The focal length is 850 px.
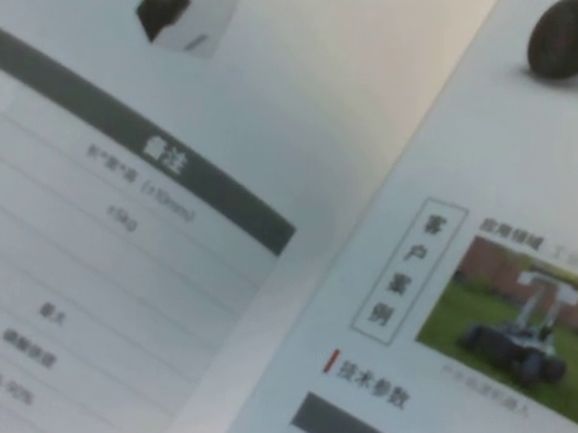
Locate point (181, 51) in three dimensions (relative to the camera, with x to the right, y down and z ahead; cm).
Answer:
(-2.2, -3.5, 18.1)

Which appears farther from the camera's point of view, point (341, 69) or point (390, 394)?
point (341, 69)

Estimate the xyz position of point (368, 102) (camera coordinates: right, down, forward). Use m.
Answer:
(0.018, -0.025, 0.192)

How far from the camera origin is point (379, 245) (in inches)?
7.28

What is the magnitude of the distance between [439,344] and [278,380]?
3.5 cm

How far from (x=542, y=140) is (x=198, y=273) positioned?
7.8cm

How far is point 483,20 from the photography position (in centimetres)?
20.3

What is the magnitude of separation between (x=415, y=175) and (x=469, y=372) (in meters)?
0.048

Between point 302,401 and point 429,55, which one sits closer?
point 302,401

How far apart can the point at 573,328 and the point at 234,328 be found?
6.8cm

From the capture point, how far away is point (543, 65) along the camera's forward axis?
0.628 ft

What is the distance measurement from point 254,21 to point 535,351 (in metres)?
0.090

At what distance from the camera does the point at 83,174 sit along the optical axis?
0.570 feet

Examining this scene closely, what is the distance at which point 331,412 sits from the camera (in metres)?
0.170

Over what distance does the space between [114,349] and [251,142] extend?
0.052 metres

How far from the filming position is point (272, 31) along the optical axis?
0.186 metres

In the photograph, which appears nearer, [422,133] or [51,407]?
[51,407]

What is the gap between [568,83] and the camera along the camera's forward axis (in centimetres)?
18.7

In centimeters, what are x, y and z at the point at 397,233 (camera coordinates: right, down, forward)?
(2.4, 0.4, 18.5)

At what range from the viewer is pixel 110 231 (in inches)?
6.82

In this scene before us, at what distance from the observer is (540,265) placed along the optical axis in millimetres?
170
